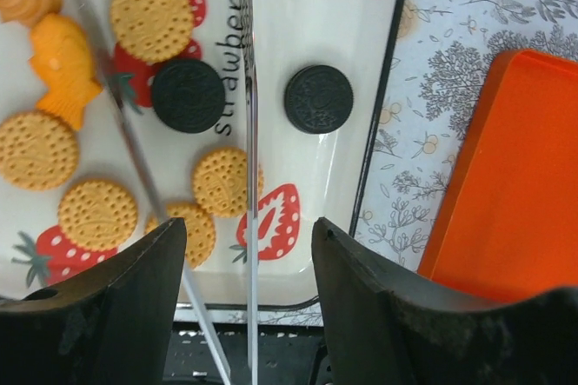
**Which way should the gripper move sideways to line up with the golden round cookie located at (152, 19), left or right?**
Left

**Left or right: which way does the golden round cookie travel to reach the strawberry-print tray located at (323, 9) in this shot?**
Right

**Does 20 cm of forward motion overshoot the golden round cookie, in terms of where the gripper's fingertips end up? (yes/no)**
Yes

